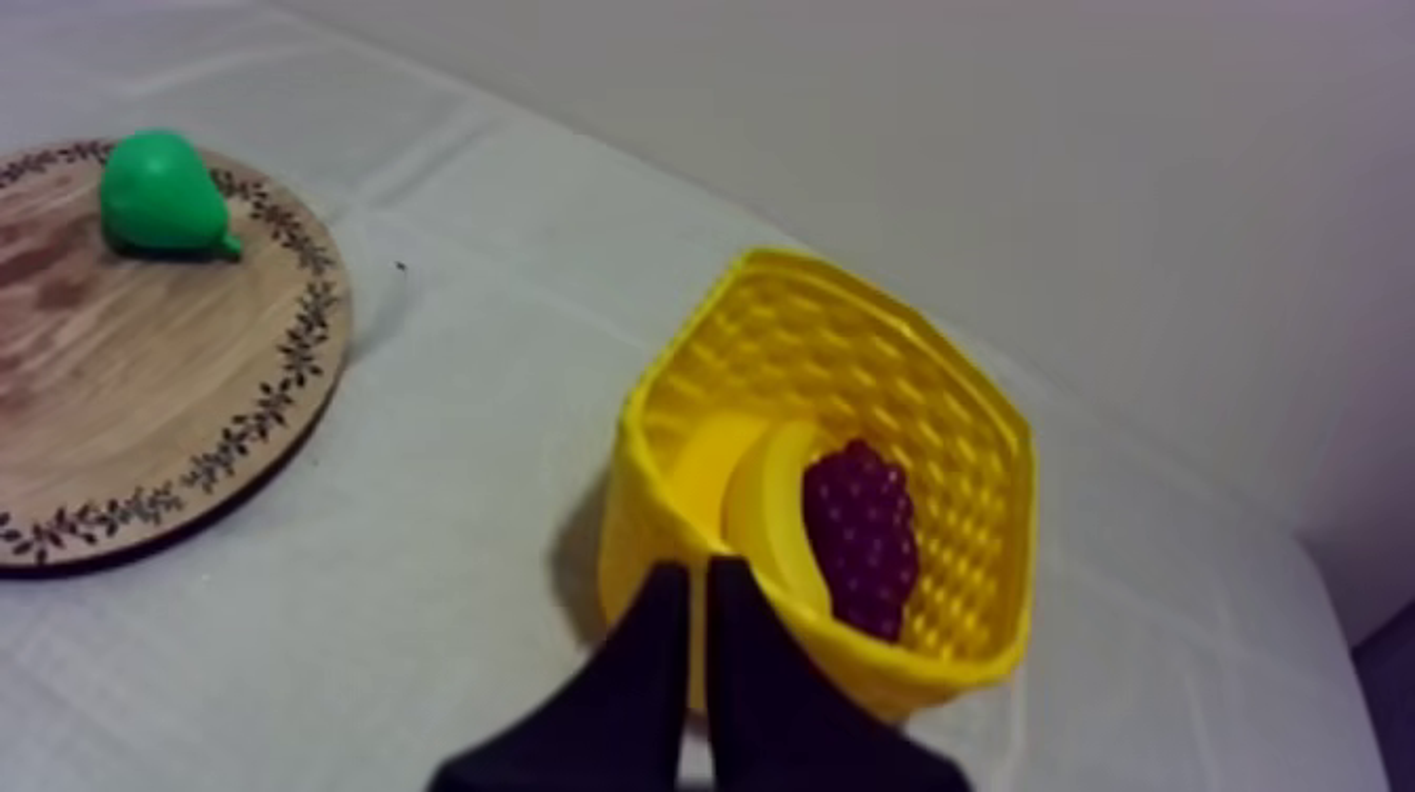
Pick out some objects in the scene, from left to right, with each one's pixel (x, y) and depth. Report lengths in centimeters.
- round wooden board: [137, 397]; 29.7 cm
- green toy pear: [156, 192]; 33.0 cm
- yellow toy banana: [763, 517]; 37.5 cm
- yellow basket: [782, 335]; 43.9 cm
- purple toy grapes: [858, 506]; 39.6 cm

